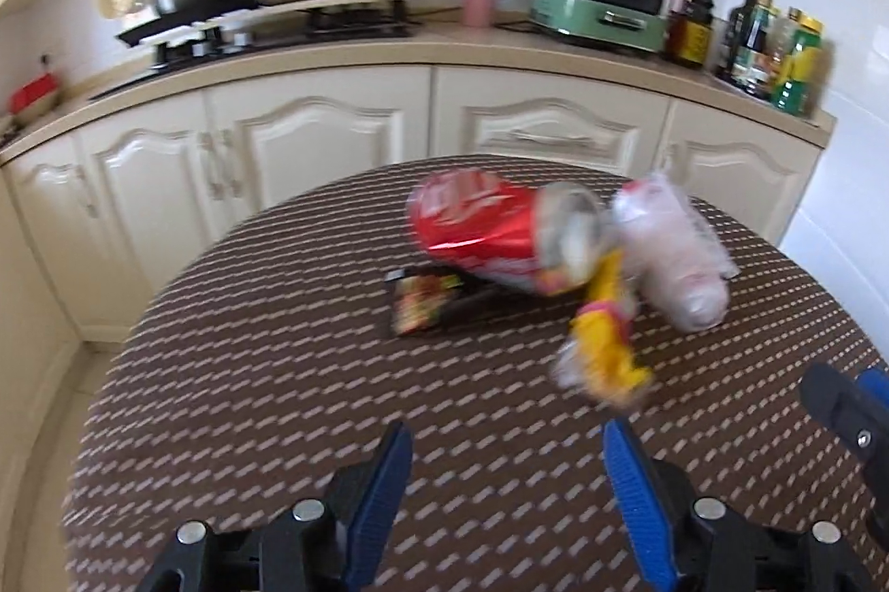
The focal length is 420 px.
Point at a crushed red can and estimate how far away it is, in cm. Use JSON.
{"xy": [519, 236], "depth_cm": 18.7}
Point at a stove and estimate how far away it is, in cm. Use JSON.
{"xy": [197, 43], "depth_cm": 52.2}
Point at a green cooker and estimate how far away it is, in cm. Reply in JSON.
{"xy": [595, 0], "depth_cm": 60.1}
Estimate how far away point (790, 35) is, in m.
0.582
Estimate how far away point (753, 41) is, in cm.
66.4
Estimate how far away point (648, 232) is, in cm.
25.2
